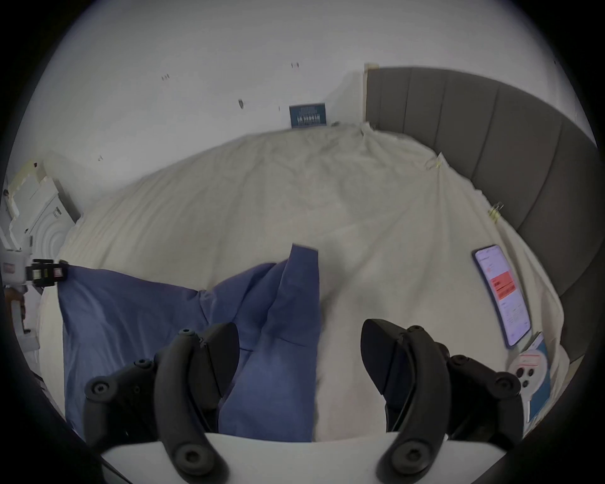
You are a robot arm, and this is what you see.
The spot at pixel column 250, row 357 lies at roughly 5.0 in from the camera.
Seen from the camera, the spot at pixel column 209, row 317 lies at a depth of 6.2 in.
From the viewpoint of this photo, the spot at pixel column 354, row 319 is 6.7 in away.
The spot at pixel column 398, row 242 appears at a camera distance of 8.7 in.
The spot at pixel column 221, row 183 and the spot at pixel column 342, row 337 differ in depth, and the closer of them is the spot at pixel column 342, row 337.
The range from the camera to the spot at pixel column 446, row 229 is 8.7 in.
